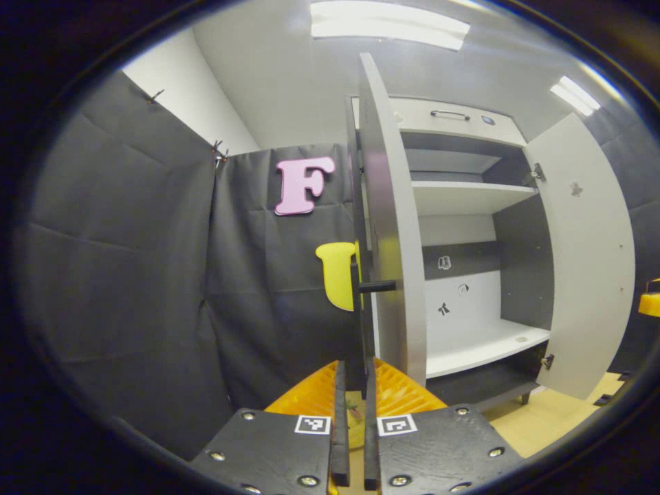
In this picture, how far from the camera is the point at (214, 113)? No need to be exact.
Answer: about 138 cm
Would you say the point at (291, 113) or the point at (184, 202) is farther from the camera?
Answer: the point at (291, 113)
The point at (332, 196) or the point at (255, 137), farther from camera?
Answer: the point at (255, 137)
